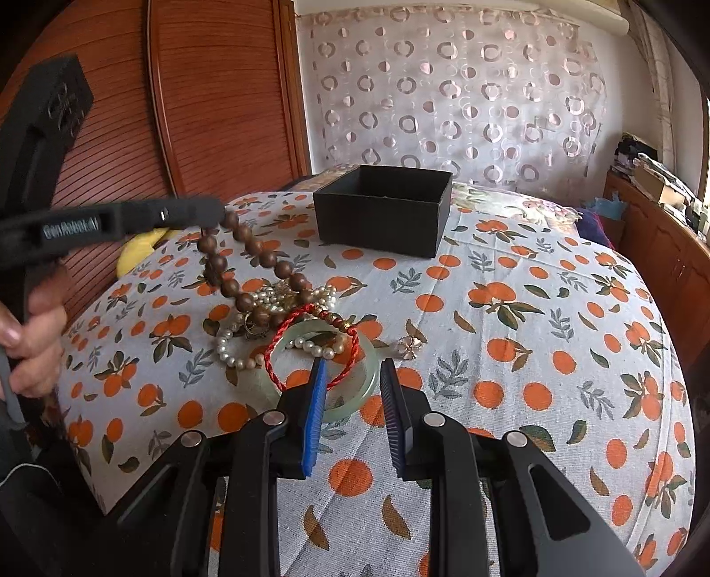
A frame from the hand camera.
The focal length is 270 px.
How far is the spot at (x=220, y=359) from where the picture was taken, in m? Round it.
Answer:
About 0.18 m.
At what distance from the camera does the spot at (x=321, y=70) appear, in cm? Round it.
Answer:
About 164 cm.
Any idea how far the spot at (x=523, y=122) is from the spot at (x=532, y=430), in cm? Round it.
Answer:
About 210 cm.
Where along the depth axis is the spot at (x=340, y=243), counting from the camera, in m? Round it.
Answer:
About 0.29 m.
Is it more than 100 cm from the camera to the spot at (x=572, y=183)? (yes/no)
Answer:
Yes.
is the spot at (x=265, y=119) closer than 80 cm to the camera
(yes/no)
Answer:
No.
